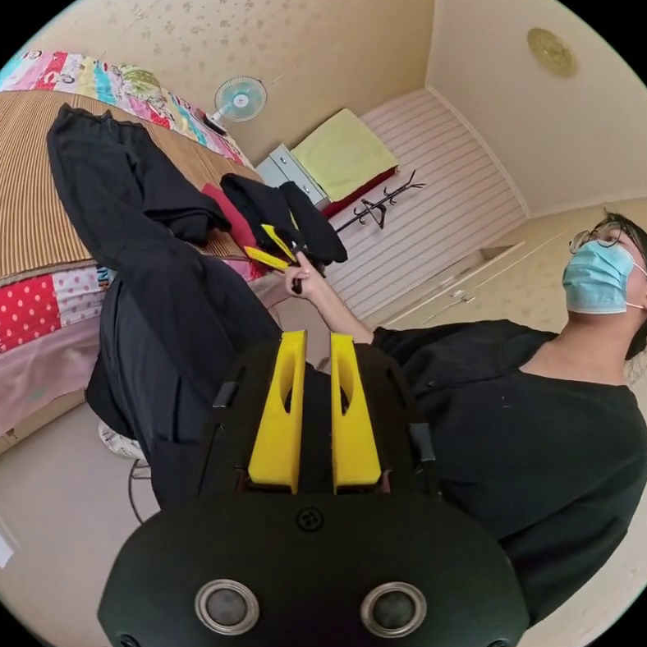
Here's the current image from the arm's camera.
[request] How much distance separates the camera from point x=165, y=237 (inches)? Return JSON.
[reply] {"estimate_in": 16.7}
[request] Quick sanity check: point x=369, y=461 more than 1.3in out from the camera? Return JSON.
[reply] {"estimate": true}
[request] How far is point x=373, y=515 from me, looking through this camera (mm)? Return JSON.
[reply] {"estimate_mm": 43}
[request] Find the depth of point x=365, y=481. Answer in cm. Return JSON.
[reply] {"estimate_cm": 5.8}
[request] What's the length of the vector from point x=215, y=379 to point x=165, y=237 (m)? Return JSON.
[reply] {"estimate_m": 0.351}
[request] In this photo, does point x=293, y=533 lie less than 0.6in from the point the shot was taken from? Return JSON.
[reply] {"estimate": false}
